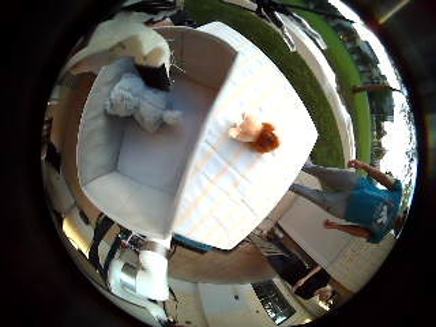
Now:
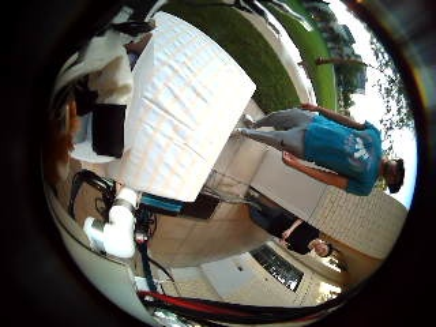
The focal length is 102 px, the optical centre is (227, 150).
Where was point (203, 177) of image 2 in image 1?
[247, 231]
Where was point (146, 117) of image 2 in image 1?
[204, 167]
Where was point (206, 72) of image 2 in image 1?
[277, 119]
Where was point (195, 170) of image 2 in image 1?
[243, 225]
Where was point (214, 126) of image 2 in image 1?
[275, 182]
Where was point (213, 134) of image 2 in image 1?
[271, 190]
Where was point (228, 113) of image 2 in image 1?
[290, 168]
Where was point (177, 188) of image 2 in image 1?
[219, 238]
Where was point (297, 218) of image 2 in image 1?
[316, 265]
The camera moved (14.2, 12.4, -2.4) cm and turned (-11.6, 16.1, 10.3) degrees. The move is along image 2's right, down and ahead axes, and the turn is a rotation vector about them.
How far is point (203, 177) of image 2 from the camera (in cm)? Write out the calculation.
Same point in image 1: (247, 231)
Lens distortion: too large to triangulate
Estimated depth ~ 46.7 cm
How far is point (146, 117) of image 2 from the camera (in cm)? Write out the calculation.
Same point in image 1: (204, 167)
Lens distortion: too large to triangulate
Estimated depth ~ 29.1 cm
